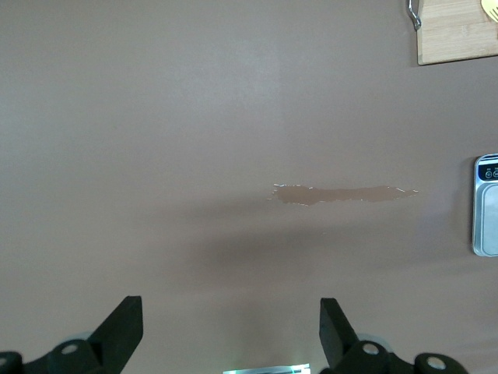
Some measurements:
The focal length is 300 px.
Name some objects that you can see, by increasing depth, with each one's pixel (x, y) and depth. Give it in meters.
1. wooden cutting board: [450, 30]; 0.525 m
2. brown liquid spill: [298, 194]; 0.590 m

